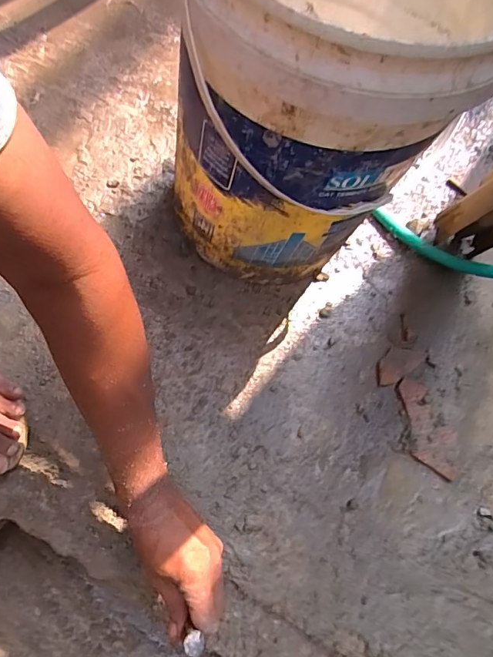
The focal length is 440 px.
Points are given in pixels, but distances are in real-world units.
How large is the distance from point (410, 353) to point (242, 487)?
0.984ft

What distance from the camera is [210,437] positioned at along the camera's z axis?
1.814 ft

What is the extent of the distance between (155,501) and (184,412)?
0.167 m

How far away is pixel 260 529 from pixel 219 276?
1.112 feet

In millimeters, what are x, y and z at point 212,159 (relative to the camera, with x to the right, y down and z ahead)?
(-41, -174, 464)

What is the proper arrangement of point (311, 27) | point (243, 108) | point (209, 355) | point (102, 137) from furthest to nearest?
1. point (102, 137)
2. point (209, 355)
3. point (243, 108)
4. point (311, 27)

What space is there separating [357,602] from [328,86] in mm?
524

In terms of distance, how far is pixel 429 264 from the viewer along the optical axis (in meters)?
0.716

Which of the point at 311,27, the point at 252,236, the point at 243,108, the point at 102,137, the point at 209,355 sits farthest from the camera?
the point at 102,137

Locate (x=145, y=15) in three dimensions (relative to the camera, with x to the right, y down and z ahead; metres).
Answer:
(-0.190, -0.563, 0.792)

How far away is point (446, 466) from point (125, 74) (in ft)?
2.521

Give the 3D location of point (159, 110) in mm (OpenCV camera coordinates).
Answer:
(-152, -359, 726)

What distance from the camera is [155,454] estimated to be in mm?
400

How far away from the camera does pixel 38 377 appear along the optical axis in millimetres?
530

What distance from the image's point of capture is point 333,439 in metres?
0.588

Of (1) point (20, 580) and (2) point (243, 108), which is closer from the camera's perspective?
(2) point (243, 108)

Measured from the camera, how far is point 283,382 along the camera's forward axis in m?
0.603

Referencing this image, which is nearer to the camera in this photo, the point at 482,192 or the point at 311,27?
the point at 311,27

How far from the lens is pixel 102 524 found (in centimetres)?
51.0

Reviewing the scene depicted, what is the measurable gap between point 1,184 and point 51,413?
0.376 meters

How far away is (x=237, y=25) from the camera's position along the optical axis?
1.048 ft

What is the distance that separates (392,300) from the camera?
0.684 meters

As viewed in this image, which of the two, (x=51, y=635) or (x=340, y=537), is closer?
(x=340, y=537)
